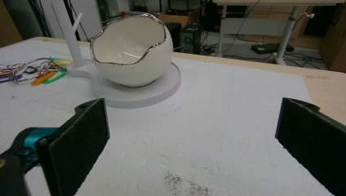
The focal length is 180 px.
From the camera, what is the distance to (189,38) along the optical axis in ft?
5.471

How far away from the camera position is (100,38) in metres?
0.296

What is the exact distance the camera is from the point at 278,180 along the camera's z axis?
0.572 feet

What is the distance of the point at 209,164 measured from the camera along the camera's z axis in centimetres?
19.3

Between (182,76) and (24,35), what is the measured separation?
2295mm

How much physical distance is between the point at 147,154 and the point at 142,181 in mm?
34

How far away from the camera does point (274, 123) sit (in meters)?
0.236

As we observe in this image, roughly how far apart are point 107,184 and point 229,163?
131 millimetres

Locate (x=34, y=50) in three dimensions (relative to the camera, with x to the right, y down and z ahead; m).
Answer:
(-0.402, -0.138, 0.513)

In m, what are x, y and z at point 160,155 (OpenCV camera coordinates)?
(-0.014, 0.066, 0.206)

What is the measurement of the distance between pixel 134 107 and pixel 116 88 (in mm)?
53

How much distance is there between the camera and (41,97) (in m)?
0.317

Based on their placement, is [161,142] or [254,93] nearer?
[161,142]

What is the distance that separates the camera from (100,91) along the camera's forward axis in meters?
0.299

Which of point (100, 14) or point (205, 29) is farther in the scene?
point (205, 29)

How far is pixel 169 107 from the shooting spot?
0.275m

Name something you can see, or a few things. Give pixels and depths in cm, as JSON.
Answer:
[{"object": "white post", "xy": [68, 27], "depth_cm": 33.3}, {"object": "white egg-shaped bowl", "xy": [131, 48], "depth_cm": 32.5}]
